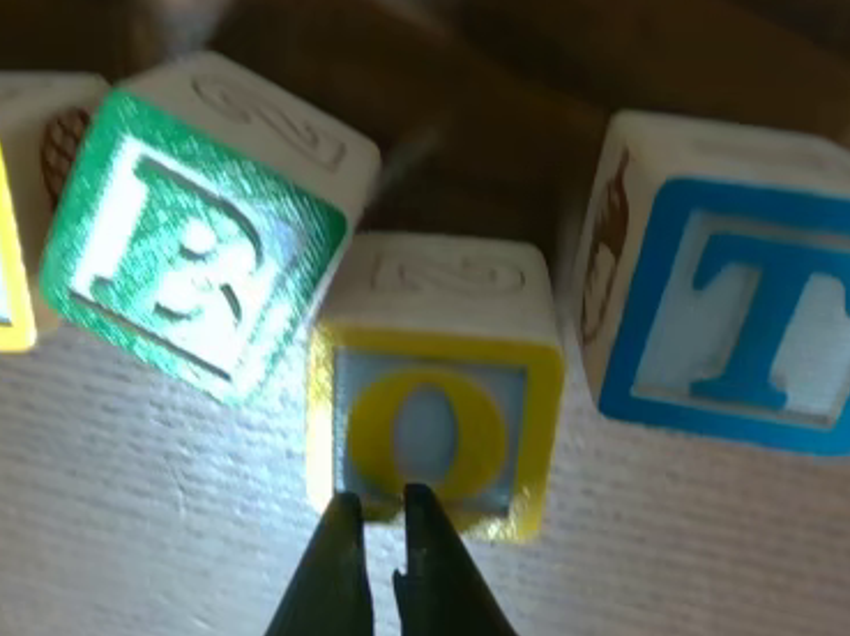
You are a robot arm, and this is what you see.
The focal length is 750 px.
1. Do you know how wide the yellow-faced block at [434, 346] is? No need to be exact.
29 millimetres or so.
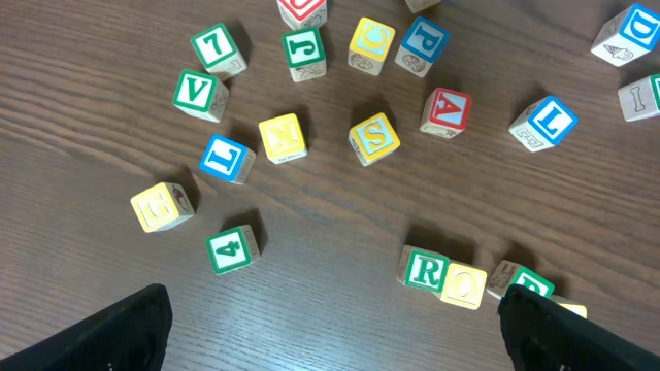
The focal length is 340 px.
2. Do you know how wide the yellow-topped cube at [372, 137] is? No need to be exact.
34 millimetres or so.
